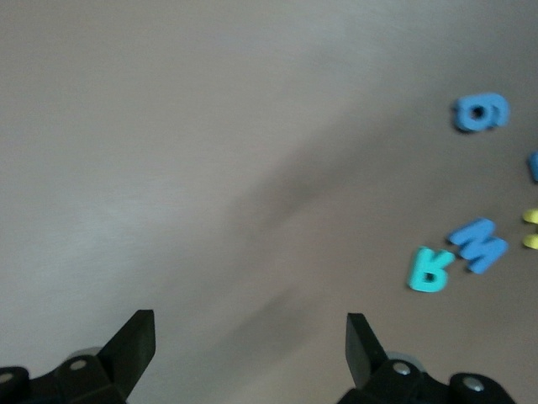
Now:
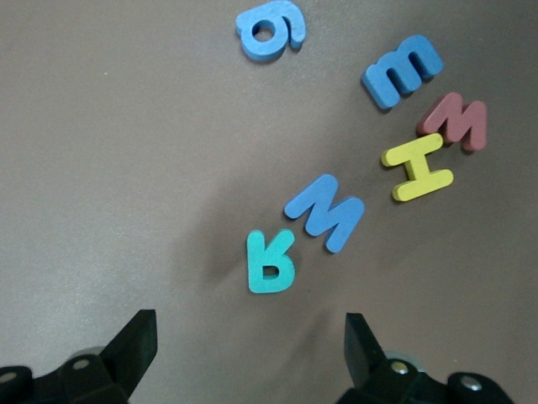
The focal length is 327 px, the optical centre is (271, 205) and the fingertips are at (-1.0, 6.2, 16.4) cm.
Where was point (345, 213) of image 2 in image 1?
[492, 248]
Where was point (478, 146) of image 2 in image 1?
out of view
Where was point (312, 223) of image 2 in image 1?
[468, 250]
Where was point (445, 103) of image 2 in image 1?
out of view
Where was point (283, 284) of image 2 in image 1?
[436, 288]
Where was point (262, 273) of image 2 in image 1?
[422, 277]
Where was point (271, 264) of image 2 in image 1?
[431, 272]
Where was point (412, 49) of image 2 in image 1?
out of view
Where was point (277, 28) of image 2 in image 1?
[489, 114]
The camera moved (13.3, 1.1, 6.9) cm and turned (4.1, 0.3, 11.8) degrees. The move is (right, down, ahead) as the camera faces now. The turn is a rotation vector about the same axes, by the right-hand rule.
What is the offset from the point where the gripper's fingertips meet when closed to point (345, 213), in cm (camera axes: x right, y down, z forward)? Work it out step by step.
Same point in image 1: (492, 248)
Lens distortion: small
With the camera's turn undone = (492, 248) rotated by (-4.1, -0.3, -11.8) degrees = (498, 225)
Shift in x = 498 − 345 = 153 px
Pixels from centre = 498 − 271 = 227 px
Depth = (focal length × move right − pixels from centre × move ahead) ÷ shift = (327 × 13.3 − 227 × 6.9) ÷ 153 = (4349.1 − 1566.3) ÷ 153 = 2782.8 ÷ 153 = 18.2 cm
Right of the camera = (x − centre x) × depth ÷ focal length = (345 − 271) × 18.2 ÷ 327 = 4.1 cm
Down from the camera = (y − centre y) × depth ÷ focal length = (213 − 205) × 18.2 ÷ 327 = 0.4 cm
From the fingertips = (right, down, depth) − fingertips = (4.1, 0.4, 18.2) − (-1.0, 6.2, 16.4) = (5.1, -5.8, 1.8) cm
Between the fingers? no
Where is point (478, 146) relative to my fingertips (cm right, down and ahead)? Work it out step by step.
Same point in image 1: out of view, so can't triangulate
Depth by eye ≈ 17.4 cm
Right of the camera ≈ 11.2 cm
Down from the camera ≈ -3.2 cm
From the fingertips = (right, down, depth) − fingertips = (11.2, -3.2, 17.4) − (-1.0, 6.2, 16.4) = (12.2, -9.4, 1.0) cm
Between the fingers? no
